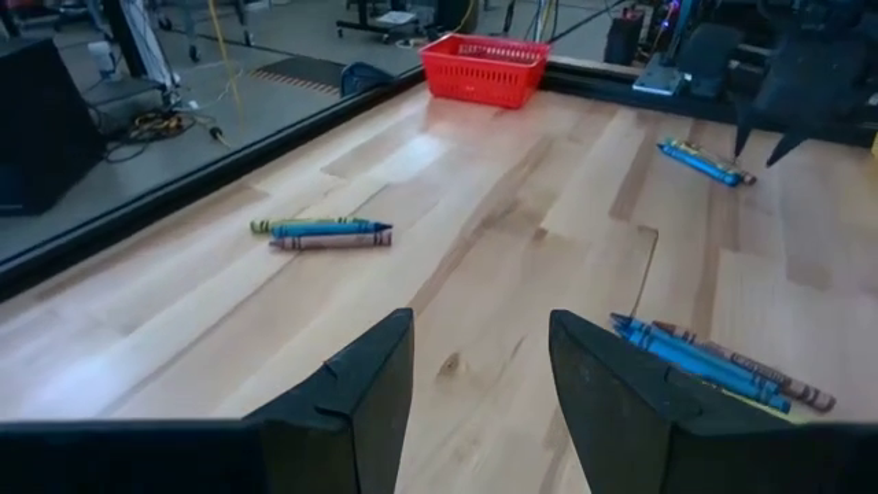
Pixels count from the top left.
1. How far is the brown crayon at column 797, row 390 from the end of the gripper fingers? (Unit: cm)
About 22.2 cm.
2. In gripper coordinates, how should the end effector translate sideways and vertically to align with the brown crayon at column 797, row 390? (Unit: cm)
To center the brown crayon at column 797, row 390 on the tool axis, the gripper moves 17.6 cm to the right and 9.3 cm down.
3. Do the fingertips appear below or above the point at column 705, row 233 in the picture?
The fingertips appear below the point at column 705, row 233 in the picture.
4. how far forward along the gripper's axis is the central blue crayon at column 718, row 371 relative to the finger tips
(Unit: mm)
About 109 mm.
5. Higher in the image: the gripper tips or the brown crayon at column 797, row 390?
In the image, the gripper tips appear higher than the brown crayon at column 797, row 390.
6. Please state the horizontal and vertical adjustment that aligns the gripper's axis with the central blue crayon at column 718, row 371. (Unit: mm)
It's 140 mm to the right and 89 mm down in the gripper's frame.
